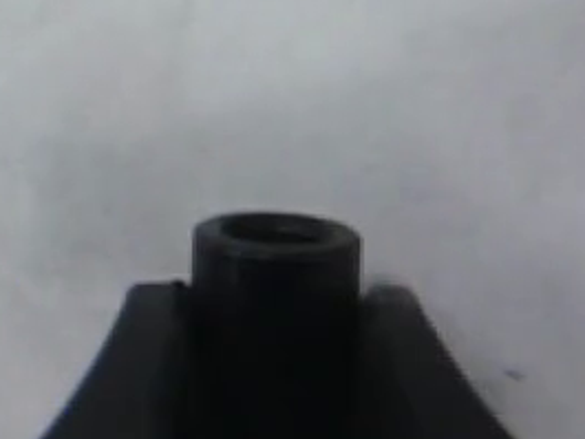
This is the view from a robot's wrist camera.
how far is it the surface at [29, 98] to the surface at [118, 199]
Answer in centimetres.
~2.2cm
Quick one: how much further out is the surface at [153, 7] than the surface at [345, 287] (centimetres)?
~5.8cm
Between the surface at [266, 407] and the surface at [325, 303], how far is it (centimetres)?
~1.2cm
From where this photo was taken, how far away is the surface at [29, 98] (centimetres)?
~17.7cm
